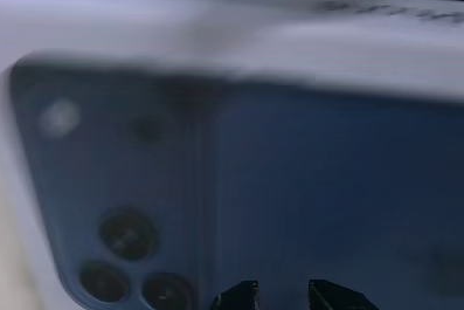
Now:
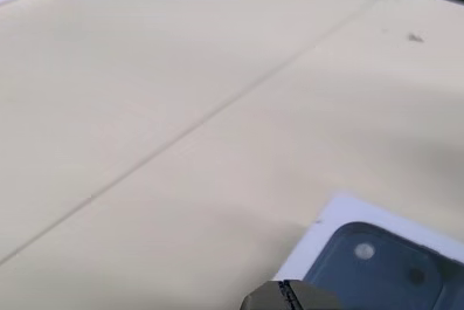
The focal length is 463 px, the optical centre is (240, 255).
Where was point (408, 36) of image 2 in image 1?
out of view
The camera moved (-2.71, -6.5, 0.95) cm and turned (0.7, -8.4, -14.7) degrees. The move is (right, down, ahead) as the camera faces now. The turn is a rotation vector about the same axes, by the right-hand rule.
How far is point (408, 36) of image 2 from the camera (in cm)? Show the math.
Same point in image 1: out of view, so can't triangulate
Depth by eye ~ 36.3 cm
